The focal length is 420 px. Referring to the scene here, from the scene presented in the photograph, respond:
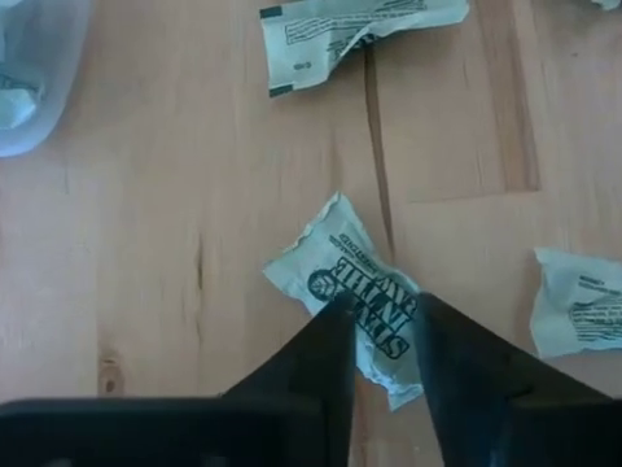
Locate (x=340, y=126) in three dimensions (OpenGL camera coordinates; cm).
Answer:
(0.9, 3.2, -12.4)

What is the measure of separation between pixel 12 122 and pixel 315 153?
3.53 inches

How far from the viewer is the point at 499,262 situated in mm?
111

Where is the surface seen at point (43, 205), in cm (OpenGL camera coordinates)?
(-8.1, 0.8, -13.5)

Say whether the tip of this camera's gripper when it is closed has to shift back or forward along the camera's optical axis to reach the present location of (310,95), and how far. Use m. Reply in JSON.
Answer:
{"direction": "forward", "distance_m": 0.019}

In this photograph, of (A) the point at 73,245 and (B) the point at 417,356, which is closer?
(B) the point at 417,356

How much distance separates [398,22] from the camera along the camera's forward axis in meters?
0.112

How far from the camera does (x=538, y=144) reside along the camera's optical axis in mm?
114

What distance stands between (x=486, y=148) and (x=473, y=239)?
27 mm

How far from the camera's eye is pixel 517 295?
109 mm

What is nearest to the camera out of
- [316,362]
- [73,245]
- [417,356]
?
[316,362]

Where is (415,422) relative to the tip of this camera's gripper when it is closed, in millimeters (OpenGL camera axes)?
(8, -29, 0)

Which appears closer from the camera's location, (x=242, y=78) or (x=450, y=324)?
(x=450, y=324)

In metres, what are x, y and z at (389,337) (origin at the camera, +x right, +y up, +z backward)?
(0.021, -0.027, -0.109)

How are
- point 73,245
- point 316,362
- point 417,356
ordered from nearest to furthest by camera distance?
point 316,362
point 417,356
point 73,245

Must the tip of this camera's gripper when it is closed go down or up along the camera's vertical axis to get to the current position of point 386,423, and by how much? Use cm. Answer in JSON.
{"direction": "down", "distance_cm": 3.0}

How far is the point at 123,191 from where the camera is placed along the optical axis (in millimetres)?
132

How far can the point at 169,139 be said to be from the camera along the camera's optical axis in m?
0.132

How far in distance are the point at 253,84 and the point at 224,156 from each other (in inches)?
0.94

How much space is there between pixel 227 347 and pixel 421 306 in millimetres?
56

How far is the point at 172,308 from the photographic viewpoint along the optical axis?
12.4cm

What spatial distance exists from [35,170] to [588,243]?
16.5 cm

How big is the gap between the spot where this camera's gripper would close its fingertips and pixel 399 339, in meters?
0.008

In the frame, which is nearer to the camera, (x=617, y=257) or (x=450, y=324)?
(x=450, y=324)

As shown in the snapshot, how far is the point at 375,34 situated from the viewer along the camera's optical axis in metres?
0.114

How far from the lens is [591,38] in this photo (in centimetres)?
11.6

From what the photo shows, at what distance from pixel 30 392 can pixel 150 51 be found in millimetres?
108
